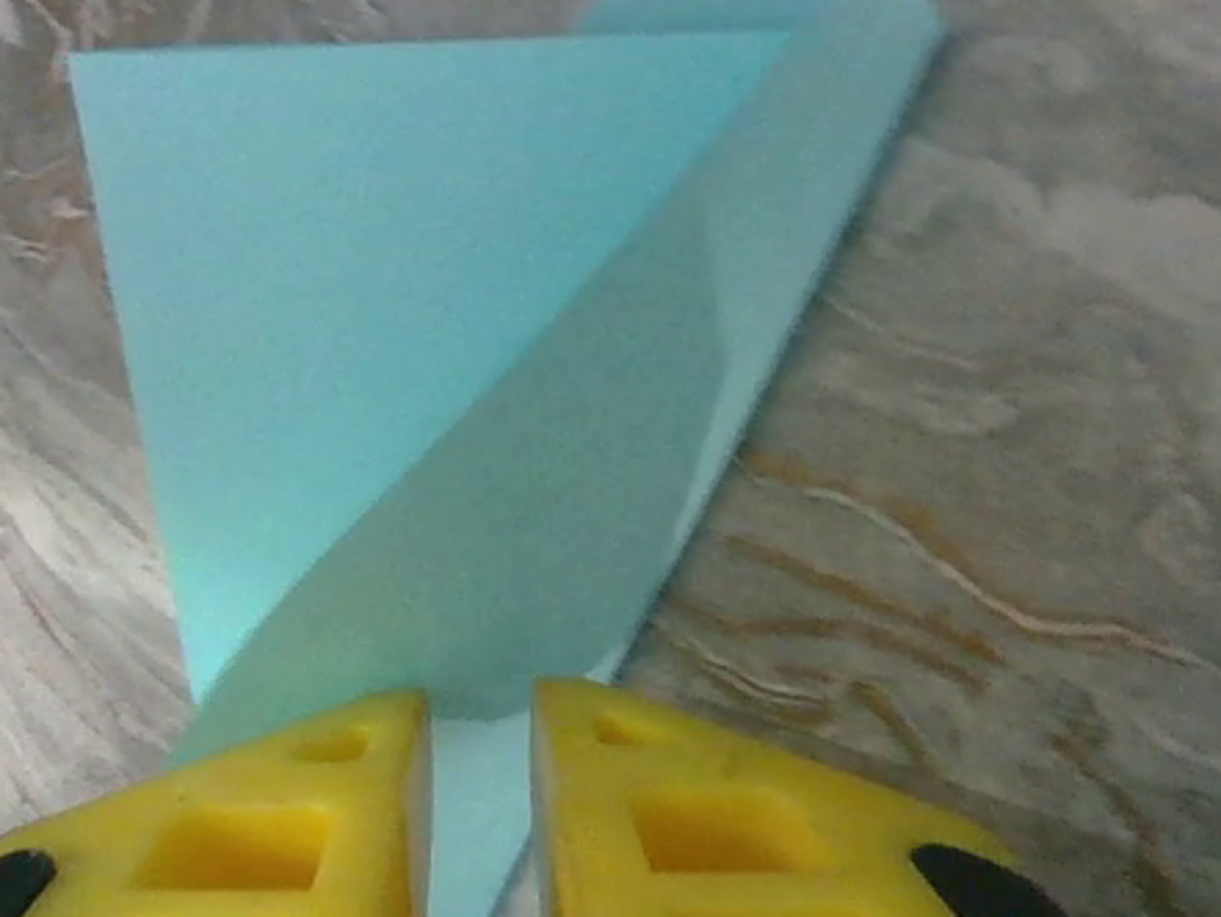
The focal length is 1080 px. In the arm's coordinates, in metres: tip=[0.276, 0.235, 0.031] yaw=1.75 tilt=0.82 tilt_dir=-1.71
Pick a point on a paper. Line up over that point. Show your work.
Paper: pixel (462, 299)
Where the gripper would land: (594, 671)
Gap right in the image ≈ -0.016 m
Gap up in the image ≈ 0.035 m
Image right, in the arm's axes = (cos(yaw), sin(yaw)) = (cos(1.75), sin(1.75)) = (-0.178, 0.984)
Image up, in the arm's axes = (-sin(yaw), cos(yaw)) = (-0.984, -0.178)
Move = gap right × image right + gap up × image up = -0.016 × (-0.178, 0.984) + 0.035 × (-0.984, -0.178) = (-0.032, -0.022) m
Goal = tip + move = (0.276, 0.235) + (-0.032, -0.022) = (0.244, 0.213) m
Length of the move = √((-0.032)² + (-0.022)²) = 0.039 m
Lined up before moving (within 0.02 m)? 0.039 ≥ 0.02, so no
